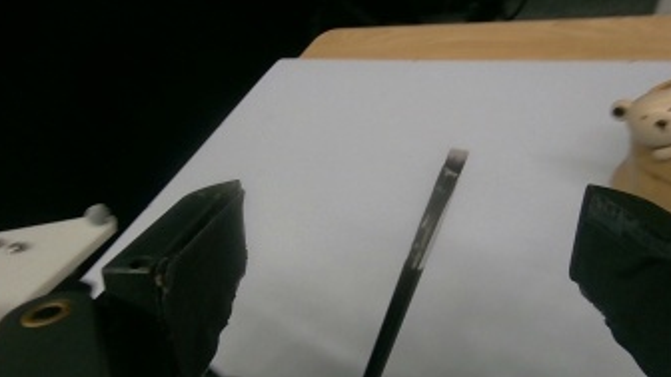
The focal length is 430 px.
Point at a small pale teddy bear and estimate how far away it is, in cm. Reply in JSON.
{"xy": [664, 116], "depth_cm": 18.6}
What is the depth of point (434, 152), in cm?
35.7
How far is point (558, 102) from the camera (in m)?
0.347
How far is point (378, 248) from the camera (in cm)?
31.4
